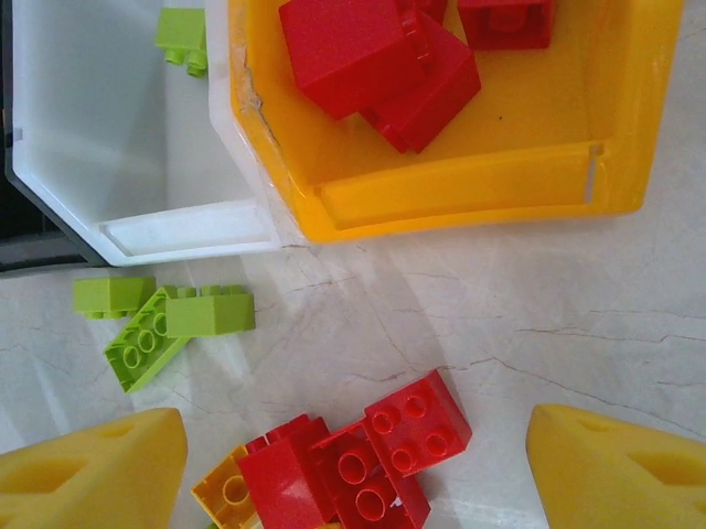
The red lego seen at (x=496, y=24) has a depth from the camera of 16.1 cm.
In this photo, of the red block seen at (x=359, y=52) and the lime green brick seen at (x=104, y=298), the one closer to the camera is the red block.
The span of the lime green brick seen at (x=104, y=298) from edge to edge is 2.3 cm.
